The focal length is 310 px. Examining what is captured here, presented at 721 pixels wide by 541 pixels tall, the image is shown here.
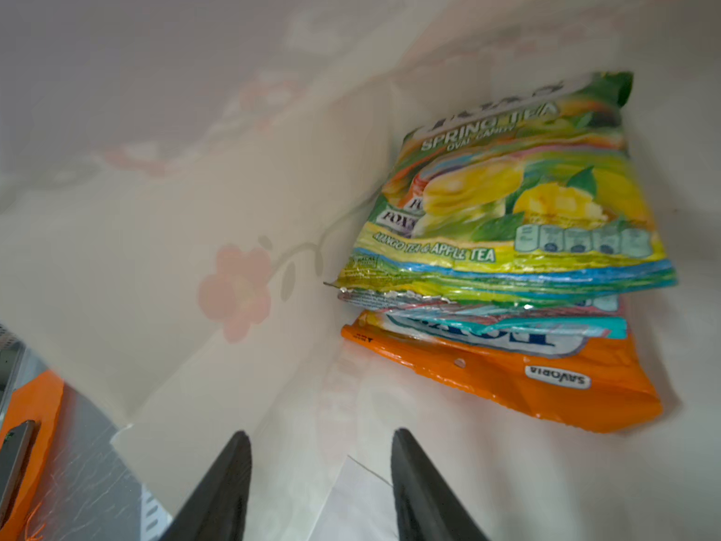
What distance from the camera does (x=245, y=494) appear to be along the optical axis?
3.29 inches

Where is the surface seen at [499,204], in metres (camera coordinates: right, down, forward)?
(0.063, -0.029, 0.156)

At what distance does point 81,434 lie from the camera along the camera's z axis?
381mm

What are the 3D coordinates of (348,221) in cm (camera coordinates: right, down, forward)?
(-1.0, -3.2, 21.4)

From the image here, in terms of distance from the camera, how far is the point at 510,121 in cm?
18.4

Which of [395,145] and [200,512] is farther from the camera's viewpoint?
[395,145]

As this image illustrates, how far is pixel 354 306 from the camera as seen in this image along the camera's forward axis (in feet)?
0.686

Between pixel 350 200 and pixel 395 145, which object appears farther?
pixel 395 145

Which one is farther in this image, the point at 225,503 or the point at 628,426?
the point at 628,426

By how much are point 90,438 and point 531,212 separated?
1.760 feet

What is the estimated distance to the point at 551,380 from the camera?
157 mm

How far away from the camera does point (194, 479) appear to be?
11.8cm

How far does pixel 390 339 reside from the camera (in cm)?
18.6

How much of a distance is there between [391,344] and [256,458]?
0.091m

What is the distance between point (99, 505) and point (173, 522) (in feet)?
1.357

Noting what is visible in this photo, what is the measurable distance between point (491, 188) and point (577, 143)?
39mm

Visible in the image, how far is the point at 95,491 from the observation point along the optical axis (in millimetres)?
327
